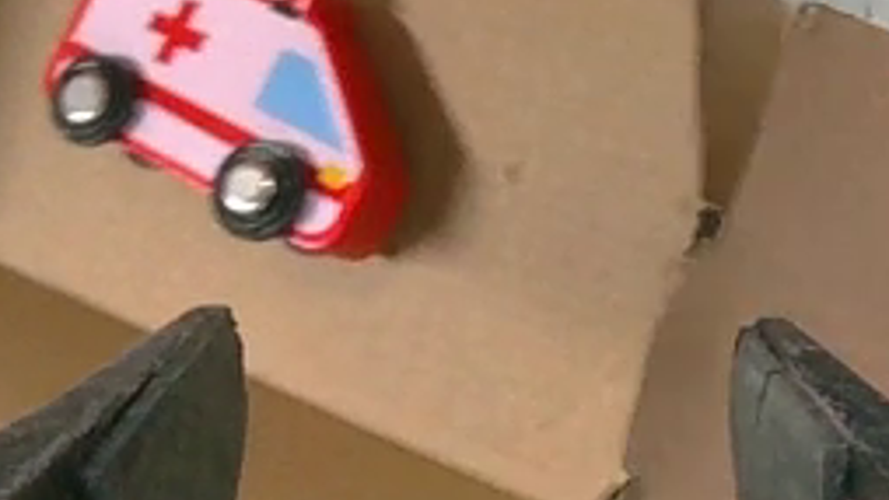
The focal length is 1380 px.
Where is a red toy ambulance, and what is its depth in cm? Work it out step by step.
Location: (229, 85)
Edge pixels: (79, 11), (405, 174)
Apparent size = √((405 − 79)² + (174 − 11)²) = 364 px
True size ≈ 6.8 cm
Distance = focal length × true size / apparent size = 1380 × 6.8 / 364 = 25.8 cm
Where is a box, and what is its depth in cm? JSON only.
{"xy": [488, 382], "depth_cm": 23.8}
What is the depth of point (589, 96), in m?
0.234
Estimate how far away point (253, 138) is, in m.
0.233
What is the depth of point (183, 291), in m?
0.262
